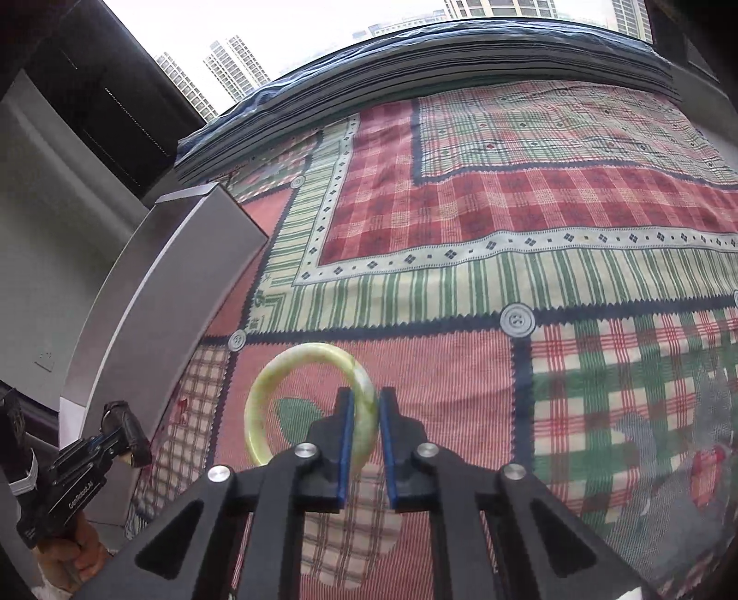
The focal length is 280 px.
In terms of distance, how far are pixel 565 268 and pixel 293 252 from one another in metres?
0.26

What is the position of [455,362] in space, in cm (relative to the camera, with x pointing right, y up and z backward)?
(5.6, -2.7, -16.8)

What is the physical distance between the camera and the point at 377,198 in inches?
10.86

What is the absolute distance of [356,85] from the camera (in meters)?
0.37

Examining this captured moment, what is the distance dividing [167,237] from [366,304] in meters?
0.48

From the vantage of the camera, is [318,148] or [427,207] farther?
[318,148]

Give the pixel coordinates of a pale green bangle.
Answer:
(277, 374)

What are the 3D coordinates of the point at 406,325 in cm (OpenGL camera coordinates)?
(2.9, -0.4, -19.6)

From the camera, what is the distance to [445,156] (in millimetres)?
267

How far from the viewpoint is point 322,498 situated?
60 millimetres

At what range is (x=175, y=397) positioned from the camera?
0.26 metres

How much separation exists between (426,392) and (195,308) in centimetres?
25.4

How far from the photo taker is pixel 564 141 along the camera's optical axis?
0.694 ft

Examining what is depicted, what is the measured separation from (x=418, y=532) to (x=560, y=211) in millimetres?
253

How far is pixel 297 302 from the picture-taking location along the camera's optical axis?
9.84 inches

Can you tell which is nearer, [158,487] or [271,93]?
[158,487]

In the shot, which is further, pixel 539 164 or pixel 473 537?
pixel 539 164

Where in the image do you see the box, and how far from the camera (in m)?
(162, 300), 0.236 m

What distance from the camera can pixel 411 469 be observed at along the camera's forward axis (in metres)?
0.07
